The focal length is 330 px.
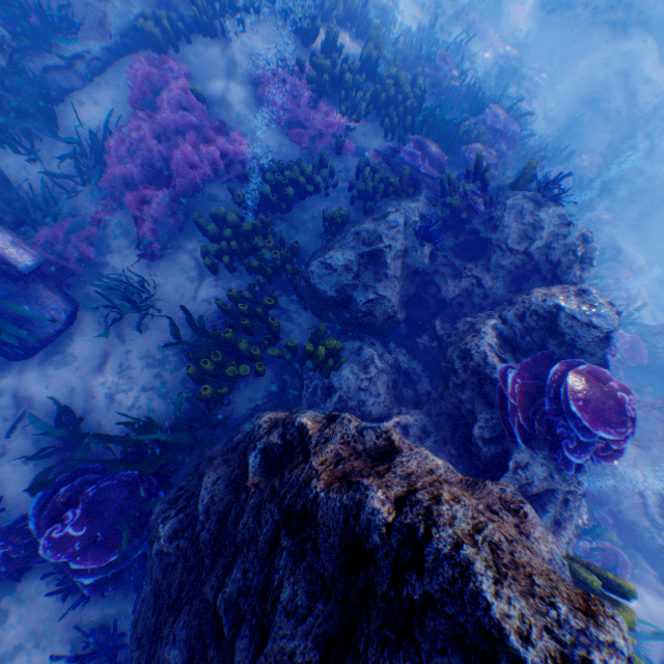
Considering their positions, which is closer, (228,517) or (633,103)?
(228,517)

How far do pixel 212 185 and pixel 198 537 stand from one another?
6.28 m

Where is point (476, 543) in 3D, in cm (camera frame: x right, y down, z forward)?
(58, 84, 133)

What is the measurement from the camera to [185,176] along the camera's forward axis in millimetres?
6352

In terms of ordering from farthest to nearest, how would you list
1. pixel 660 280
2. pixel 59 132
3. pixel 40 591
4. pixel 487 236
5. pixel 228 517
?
pixel 660 280 > pixel 59 132 > pixel 487 236 > pixel 40 591 > pixel 228 517

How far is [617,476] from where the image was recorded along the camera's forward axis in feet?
23.2

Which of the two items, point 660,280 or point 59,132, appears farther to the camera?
point 660,280

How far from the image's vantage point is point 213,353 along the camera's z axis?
510 cm

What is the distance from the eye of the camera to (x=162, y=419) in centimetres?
511

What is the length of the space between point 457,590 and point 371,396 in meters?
3.69

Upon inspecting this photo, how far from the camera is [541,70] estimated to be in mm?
14875

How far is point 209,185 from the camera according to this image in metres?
6.72

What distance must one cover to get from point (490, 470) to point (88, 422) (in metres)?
5.82

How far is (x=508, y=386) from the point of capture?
3.91m

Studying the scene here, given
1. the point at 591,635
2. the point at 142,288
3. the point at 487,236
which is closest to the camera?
the point at 591,635

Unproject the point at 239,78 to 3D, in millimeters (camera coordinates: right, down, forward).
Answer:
(-2009, -5489, 7184)

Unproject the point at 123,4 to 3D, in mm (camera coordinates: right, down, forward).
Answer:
(-4251, -6690, 6785)

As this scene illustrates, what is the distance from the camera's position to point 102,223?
6715 mm

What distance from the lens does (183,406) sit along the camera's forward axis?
5.18 meters

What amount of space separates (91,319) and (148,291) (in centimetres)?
114

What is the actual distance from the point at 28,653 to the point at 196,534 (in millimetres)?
3174

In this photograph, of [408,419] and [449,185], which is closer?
[408,419]

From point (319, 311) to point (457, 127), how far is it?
550cm
